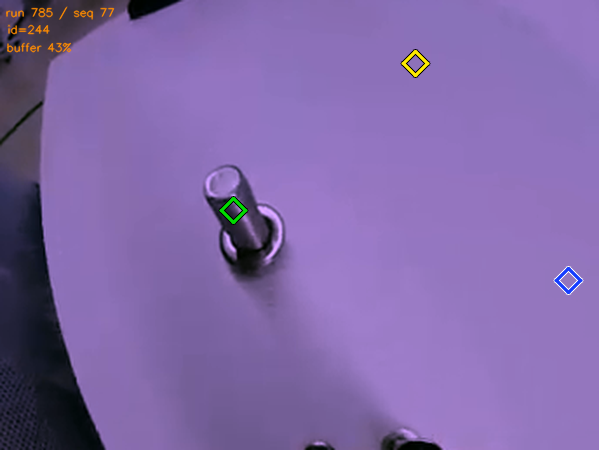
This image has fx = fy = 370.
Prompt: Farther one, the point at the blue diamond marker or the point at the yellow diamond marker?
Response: The point at the yellow diamond marker.

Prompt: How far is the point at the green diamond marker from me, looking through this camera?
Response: 160mm.

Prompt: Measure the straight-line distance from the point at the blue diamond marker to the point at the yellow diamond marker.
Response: 207mm.

